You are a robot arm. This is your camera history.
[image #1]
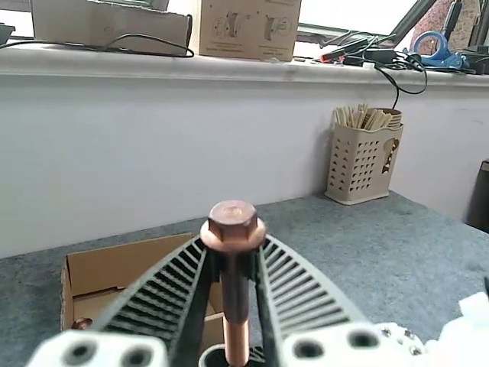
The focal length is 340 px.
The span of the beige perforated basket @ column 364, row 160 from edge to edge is 142 mm.
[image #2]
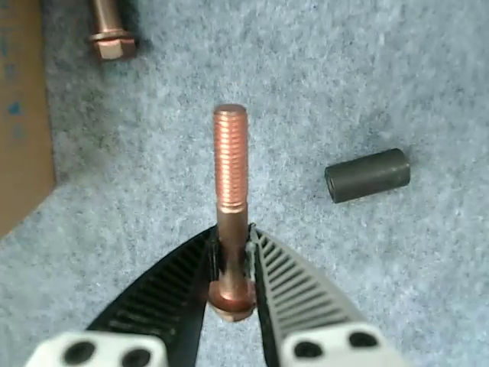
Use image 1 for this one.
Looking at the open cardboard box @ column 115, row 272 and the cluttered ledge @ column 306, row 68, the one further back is the cluttered ledge.
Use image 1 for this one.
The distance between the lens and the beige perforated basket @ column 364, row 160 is 690 mm.
